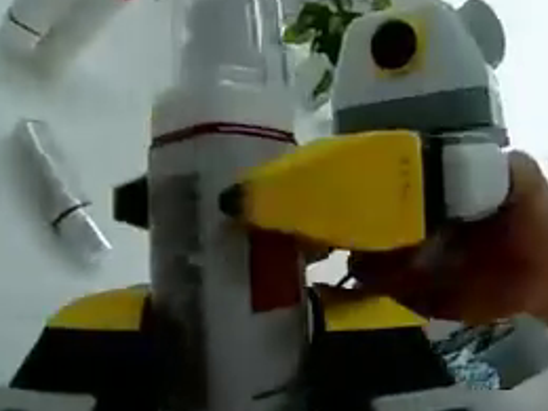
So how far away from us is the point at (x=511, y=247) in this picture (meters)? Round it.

0.19 m, roughly.

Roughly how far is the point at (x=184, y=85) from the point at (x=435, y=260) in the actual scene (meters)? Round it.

Best guess: 0.15 m.

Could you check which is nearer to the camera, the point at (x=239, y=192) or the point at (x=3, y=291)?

Looks like the point at (x=239, y=192).

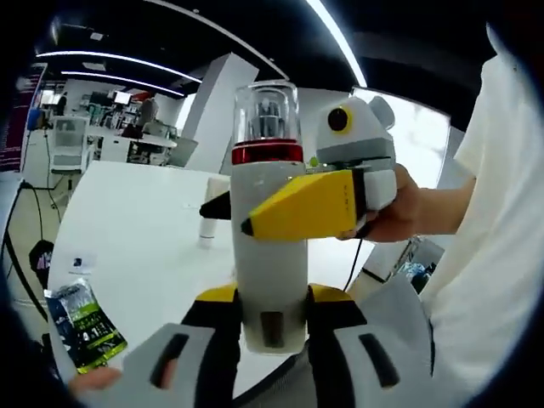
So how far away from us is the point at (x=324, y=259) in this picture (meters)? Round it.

0.63 m, roughly.

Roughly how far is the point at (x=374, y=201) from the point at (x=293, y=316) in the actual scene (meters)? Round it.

Best guess: 0.08 m.

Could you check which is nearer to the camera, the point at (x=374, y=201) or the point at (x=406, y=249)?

Looks like the point at (x=374, y=201).

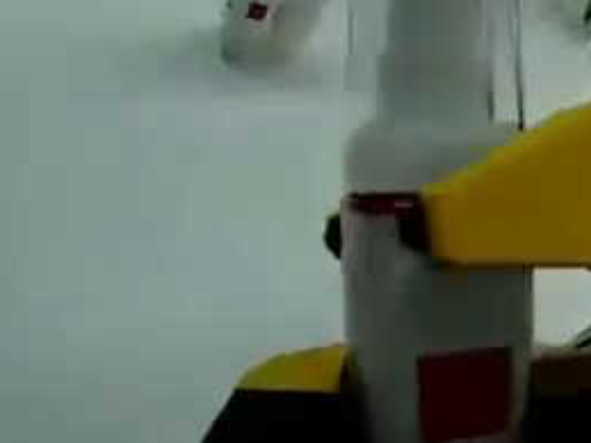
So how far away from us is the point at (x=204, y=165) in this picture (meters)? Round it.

0.31 m, roughly.

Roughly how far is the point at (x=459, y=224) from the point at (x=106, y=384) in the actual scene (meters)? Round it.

Best guess: 0.21 m.

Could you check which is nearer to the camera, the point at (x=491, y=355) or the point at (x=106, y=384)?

Looks like the point at (x=491, y=355).

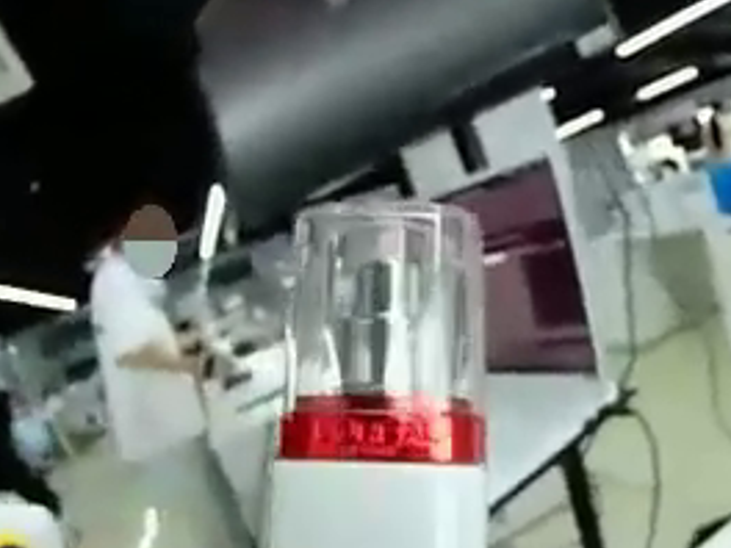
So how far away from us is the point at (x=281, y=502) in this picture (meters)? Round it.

0.10 m, roughly.

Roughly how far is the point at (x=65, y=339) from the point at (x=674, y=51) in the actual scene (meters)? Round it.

Best guess: 5.65 m.

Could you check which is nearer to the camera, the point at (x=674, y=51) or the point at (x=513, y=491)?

Looks like the point at (x=513, y=491).

